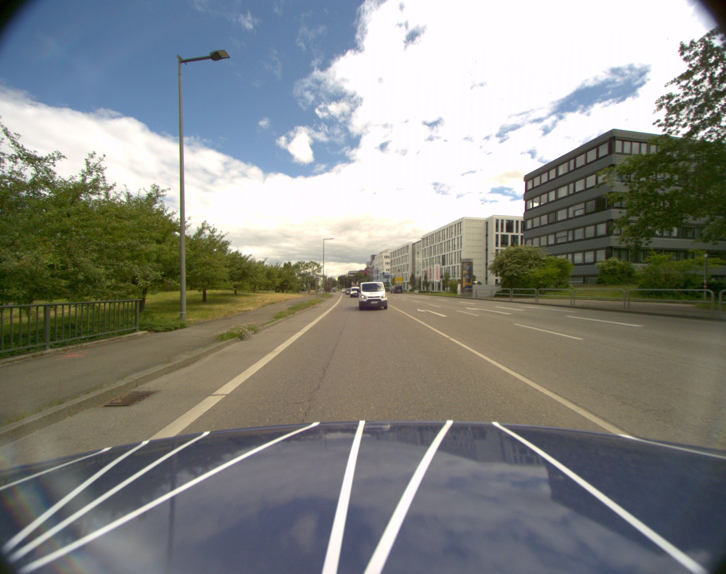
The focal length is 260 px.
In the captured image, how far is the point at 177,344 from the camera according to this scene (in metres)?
7.50

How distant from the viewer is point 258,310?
19.3 meters

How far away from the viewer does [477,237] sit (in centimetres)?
6316

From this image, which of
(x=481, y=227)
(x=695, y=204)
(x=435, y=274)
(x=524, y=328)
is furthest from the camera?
(x=481, y=227)

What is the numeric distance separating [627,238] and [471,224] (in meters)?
50.7

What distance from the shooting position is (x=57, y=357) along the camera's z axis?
5602 mm

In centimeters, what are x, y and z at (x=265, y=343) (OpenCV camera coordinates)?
(-307, 179, 817)

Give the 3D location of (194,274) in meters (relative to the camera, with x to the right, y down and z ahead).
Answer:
(-9.11, -0.67, 13.98)

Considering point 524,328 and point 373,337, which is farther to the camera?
point 524,328

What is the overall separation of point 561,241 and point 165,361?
48.3 metres

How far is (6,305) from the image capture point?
6040 mm

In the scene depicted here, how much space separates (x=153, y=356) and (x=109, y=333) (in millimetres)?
2935

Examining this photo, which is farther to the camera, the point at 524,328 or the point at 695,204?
the point at 695,204

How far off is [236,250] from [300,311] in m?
9.49

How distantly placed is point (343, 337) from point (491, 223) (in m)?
64.0

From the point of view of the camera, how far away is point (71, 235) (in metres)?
7.78

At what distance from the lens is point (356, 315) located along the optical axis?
50.7 feet

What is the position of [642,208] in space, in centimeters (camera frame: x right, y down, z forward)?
(1394, -391, 1299)

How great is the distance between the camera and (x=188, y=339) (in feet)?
26.4

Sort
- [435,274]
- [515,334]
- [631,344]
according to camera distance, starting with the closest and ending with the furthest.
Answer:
[631,344] → [515,334] → [435,274]

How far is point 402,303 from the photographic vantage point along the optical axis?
81.4 feet

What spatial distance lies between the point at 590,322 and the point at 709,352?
4.77m

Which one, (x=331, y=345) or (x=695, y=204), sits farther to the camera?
(x=695, y=204)
